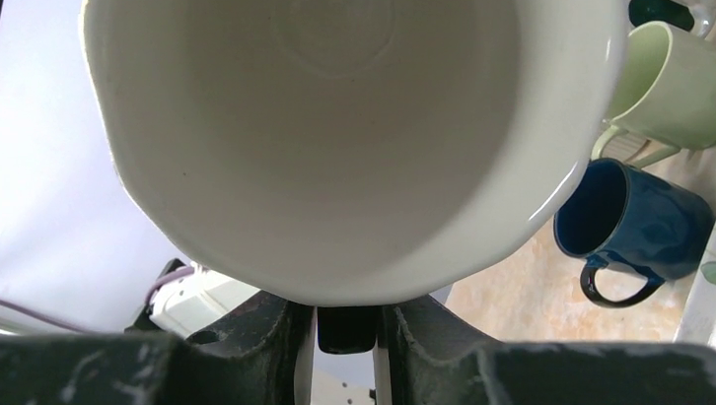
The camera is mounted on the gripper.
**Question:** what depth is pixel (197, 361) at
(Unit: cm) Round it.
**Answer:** 3 cm

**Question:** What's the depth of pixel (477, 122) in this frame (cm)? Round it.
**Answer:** 10 cm

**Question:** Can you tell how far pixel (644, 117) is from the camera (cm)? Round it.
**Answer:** 34 cm

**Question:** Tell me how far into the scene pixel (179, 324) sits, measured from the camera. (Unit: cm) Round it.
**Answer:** 42 cm

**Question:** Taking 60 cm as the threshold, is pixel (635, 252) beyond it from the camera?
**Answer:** Nope

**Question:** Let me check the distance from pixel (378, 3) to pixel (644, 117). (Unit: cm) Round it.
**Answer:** 33 cm

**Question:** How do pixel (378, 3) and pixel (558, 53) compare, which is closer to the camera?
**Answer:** Pixel (558, 53)

